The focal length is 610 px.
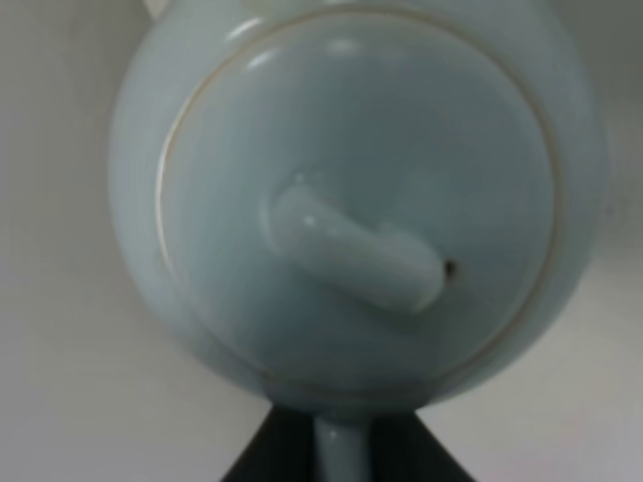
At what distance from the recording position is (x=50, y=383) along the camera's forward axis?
0.933 ft

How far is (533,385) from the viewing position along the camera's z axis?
20.8 centimetres

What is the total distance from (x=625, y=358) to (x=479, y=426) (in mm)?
80

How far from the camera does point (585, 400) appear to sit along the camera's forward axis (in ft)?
0.642

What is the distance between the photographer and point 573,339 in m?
0.186

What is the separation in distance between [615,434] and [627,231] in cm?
7.5

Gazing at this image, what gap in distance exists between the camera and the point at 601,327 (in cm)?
17.6

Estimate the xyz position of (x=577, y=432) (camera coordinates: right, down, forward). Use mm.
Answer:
(84, 63, 206)

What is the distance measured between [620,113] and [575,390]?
9.4 centimetres

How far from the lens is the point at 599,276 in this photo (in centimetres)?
16.9

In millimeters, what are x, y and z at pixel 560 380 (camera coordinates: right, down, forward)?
(75, 44, 198)

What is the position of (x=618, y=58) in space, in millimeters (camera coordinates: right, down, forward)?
(64, -41, 136)

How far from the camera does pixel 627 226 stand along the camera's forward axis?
0.156 m

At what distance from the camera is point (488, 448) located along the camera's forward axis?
0.246 meters

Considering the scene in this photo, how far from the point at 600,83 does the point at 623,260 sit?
48 mm

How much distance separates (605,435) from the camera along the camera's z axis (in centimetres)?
19.8

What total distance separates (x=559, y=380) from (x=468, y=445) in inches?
2.77
